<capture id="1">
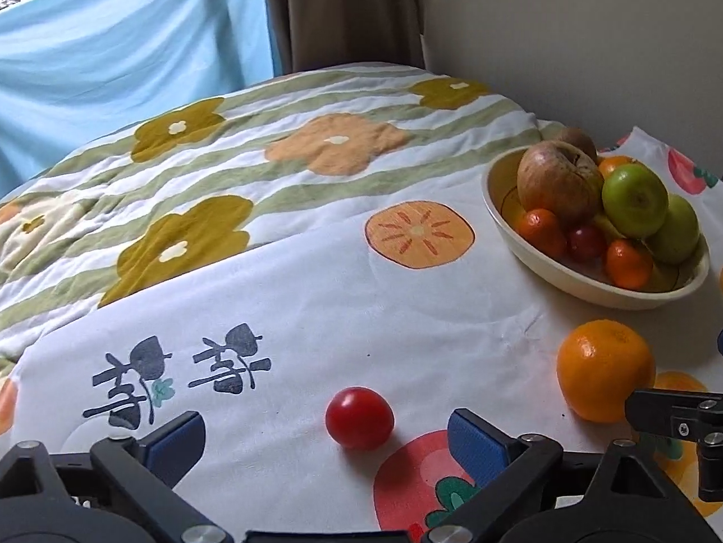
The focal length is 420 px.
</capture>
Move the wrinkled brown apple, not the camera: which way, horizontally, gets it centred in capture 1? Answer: left
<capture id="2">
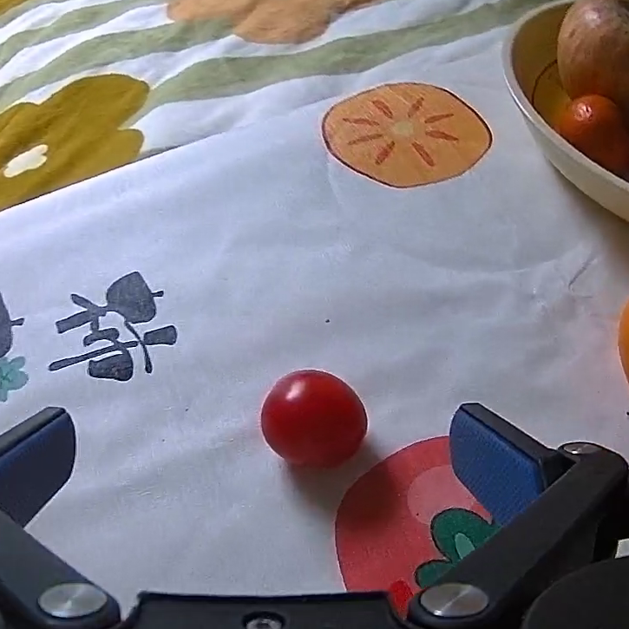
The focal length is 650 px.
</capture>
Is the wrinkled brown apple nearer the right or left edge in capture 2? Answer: right
